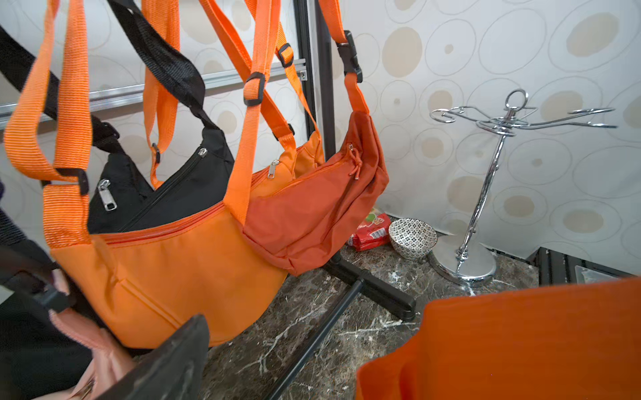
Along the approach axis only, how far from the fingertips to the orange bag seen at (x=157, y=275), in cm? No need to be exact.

9 cm.

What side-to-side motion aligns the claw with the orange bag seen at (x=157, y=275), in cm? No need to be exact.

15 cm left.

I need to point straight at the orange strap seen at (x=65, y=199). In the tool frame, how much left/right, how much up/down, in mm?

159 mm left; 25 mm up.

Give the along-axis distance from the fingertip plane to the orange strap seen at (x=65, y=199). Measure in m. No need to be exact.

0.06 m.

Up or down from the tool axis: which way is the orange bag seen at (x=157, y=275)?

Down.

